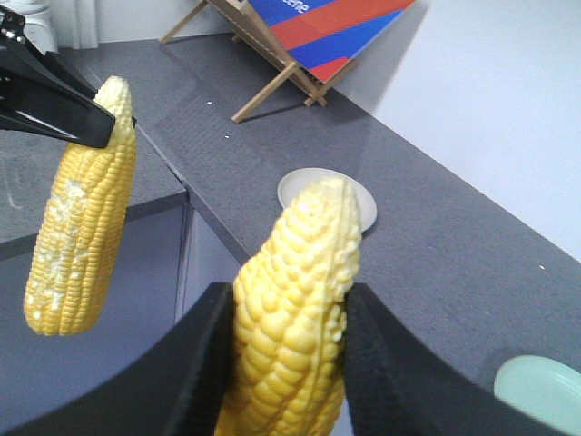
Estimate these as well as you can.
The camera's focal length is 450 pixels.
Question: What are the camera-frame x, y, z coordinates of the white blender, in cm? The axes are x right, y down, z forward.
Answer: (-51.7, -35.9, 93.6)

Question: Report the vector from the camera to the plain yellow cob as three numbers in cm, with axes x right, y down, z forward.
Answer: (-13.2, 1.6, 28.9)

